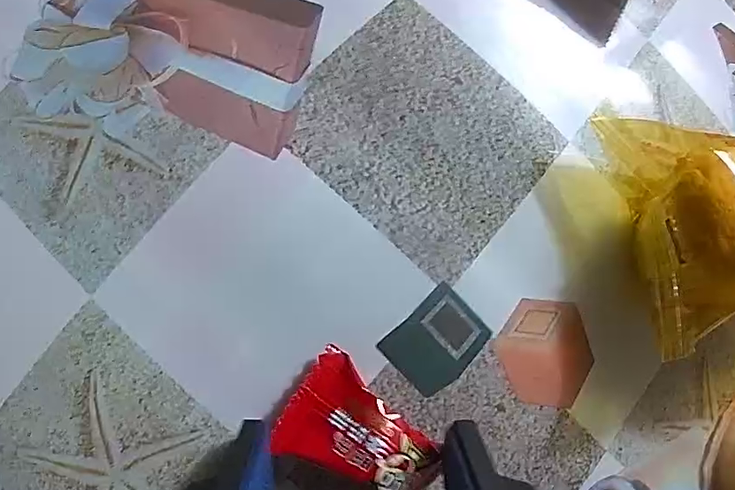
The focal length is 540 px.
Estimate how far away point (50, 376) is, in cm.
12.0
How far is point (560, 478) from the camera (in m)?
0.136
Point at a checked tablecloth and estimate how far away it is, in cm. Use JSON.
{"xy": [195, 291], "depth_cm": 12.7}
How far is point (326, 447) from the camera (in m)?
0.120
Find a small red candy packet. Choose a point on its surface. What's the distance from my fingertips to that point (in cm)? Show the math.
Where the fingertips would meet: at (352, 438), depth ≈ 13.1 cm
Small red candy packet: at (356, 439), depth ≈ 12.1 cm
Forward = object depth − fingertip depth = 12.1 − 13.1 = -1.0 cm
Right of the fingertips ≈ 0.1 cm
Down from the fingertips ≈ -0.2 cm
Total distance = √(forward² + right² + down²) = √((-1.0)² + 0.1² + (-0.2)²) = 1.0 cm
